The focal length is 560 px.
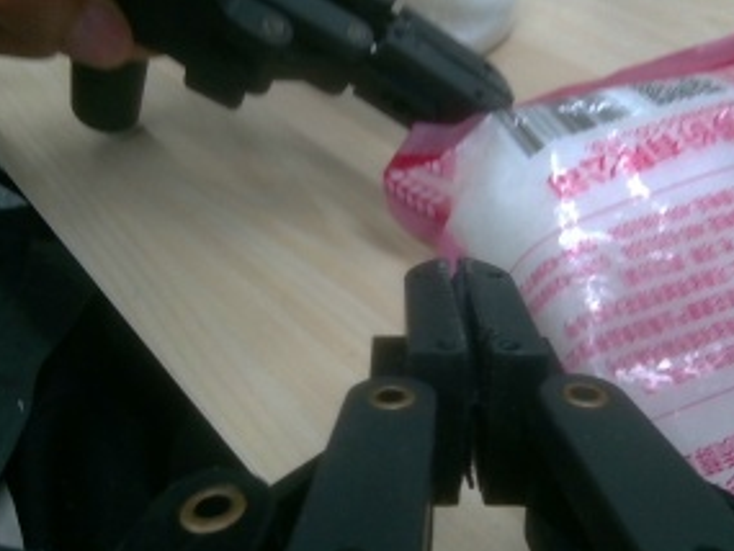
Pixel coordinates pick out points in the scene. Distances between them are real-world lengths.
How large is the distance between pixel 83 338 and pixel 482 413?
0.847 feet

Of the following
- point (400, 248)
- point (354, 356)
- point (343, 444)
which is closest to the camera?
point (343, 444)

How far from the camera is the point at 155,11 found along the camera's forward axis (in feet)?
0.44

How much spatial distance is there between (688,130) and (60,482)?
26.9 centimetres

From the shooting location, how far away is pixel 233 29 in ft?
0.43

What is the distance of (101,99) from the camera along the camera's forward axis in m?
0.19

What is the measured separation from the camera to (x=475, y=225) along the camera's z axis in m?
0.14

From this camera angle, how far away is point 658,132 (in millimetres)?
125

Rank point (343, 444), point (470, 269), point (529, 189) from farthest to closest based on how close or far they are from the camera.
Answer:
1. point (529, 189)
2. point (470, 269)
3. point (343, 444)

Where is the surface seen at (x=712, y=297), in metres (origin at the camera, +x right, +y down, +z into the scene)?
(0.070, 0.004, 0.109)

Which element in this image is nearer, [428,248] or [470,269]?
[470,269]

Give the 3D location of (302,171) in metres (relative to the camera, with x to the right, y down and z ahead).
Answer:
(-0.022, -0.037, 0.198)

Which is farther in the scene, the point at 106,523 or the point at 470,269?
the point at 106,523

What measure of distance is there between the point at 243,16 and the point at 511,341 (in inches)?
3.93

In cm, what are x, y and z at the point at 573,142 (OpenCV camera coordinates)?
(4.8, -3.1, 12.8)

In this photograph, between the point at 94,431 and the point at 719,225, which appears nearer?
the point at 719,225

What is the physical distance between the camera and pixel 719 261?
0.11 meters

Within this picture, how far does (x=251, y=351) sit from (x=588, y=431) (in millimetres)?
111

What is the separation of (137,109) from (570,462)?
194 millimetres

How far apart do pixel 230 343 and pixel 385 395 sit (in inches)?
3.77

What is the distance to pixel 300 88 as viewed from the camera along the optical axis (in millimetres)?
227

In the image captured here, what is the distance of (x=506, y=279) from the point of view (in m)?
0.11

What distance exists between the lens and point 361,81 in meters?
0.15
